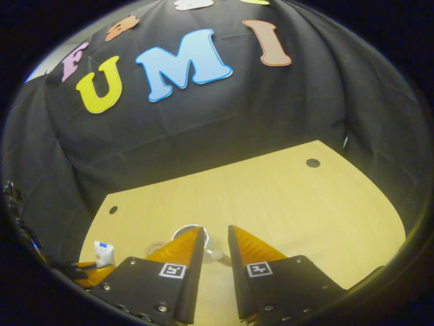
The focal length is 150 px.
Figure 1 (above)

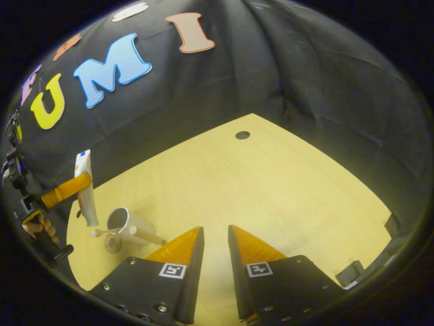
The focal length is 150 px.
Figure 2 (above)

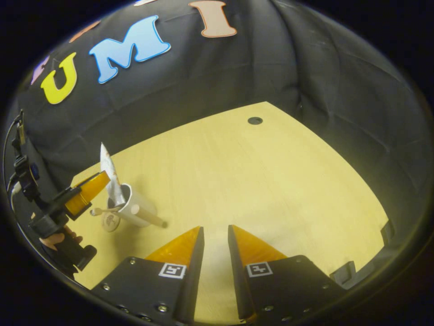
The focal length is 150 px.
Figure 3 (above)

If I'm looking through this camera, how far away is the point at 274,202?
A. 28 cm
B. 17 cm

A. 28 cm

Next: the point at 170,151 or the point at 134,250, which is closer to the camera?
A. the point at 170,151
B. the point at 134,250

B. the point at 134,250

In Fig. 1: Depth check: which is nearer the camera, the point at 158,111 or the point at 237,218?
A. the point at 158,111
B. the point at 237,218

B. the point at 237,218

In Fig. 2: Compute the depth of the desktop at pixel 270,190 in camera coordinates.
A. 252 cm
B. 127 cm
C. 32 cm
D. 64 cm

C. 32 cm

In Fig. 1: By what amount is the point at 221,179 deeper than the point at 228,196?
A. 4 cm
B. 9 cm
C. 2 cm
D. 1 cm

B. 9 cm

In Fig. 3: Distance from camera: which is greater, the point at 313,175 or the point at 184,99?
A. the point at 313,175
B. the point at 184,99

B. the point at 184,99

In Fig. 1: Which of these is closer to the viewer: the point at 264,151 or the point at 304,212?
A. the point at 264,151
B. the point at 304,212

B. the point at 304,212

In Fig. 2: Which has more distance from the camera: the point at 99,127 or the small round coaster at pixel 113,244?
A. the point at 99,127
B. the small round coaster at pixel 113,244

A. the point at 99,127

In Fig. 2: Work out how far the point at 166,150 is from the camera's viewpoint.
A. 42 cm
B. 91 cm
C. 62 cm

C. 62 cm

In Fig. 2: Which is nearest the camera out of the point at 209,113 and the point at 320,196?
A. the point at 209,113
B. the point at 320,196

B. the point at 320,196

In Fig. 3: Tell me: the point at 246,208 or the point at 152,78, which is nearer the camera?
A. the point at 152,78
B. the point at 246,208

B. the point at 246,208

